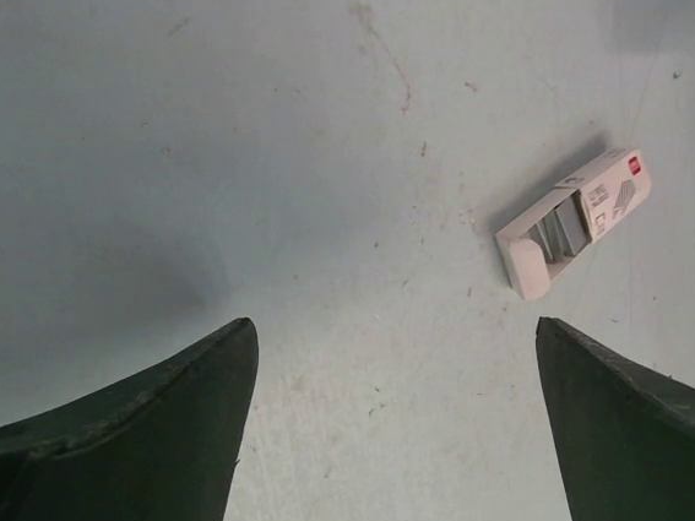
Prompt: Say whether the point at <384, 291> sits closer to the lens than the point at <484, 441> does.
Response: yes

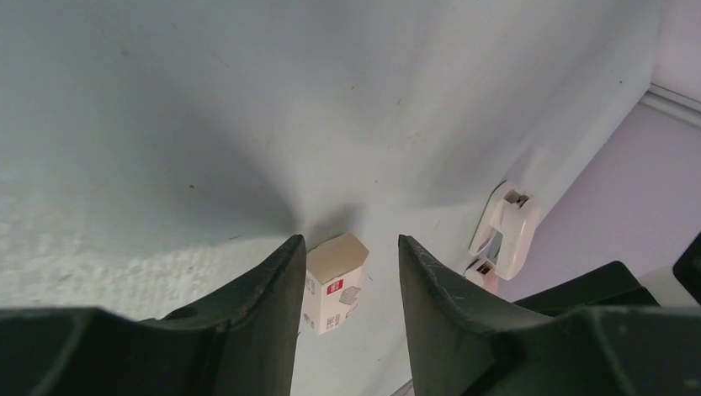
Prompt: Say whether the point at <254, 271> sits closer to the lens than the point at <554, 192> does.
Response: yes

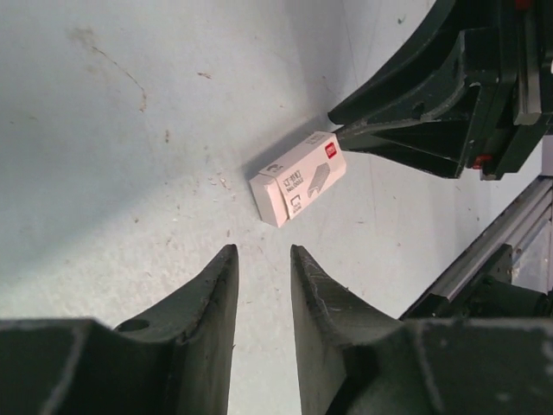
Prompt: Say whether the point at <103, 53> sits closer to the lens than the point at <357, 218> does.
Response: yes

